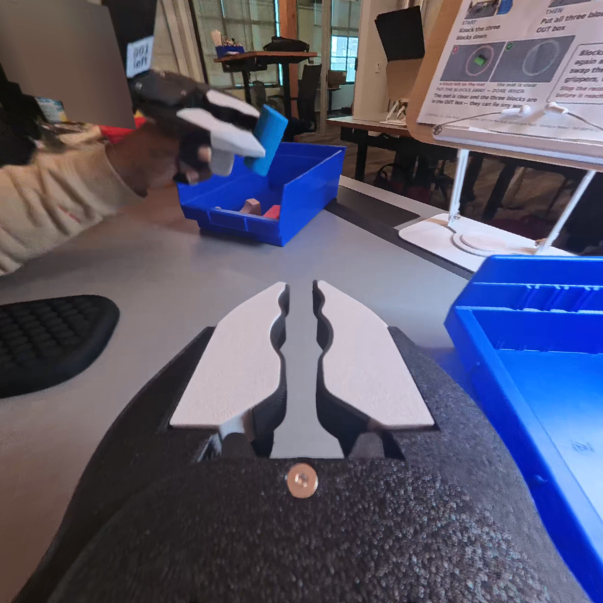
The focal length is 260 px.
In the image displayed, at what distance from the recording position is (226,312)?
315 millimetres

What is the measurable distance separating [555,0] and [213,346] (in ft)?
1.526

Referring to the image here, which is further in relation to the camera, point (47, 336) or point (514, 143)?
point (514, 143)

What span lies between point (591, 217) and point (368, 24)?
448.4 cm

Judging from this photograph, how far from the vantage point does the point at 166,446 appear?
0.194 ft

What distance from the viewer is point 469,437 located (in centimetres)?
6.0

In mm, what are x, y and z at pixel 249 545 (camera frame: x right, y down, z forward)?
(-8, 40, 42)

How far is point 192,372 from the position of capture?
77mm

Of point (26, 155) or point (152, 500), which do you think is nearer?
point (152, 500)

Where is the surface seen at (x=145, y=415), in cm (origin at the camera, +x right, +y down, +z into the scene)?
(-4.0, 2.9, 6.6)

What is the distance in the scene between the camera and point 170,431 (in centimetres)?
6.2

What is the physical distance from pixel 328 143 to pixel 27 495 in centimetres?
549.8

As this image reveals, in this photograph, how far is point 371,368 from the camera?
7.8 centimetres

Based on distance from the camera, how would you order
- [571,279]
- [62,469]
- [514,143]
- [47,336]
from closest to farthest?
[62,469], [571,279], [47,336], [514,143]

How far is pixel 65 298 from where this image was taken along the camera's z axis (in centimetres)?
31.0

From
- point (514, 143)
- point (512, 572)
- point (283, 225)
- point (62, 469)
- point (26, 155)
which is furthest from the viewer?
point (26, 155)

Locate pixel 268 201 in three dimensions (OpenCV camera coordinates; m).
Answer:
(-0.076, -0.229, 0.587)

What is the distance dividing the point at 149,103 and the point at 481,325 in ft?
1.298

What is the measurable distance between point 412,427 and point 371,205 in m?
0.574

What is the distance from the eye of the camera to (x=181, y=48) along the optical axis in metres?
4.953

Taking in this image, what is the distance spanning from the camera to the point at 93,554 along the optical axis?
0.041 m

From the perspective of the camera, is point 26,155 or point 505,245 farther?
point 26,155

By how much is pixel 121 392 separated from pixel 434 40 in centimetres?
56.8
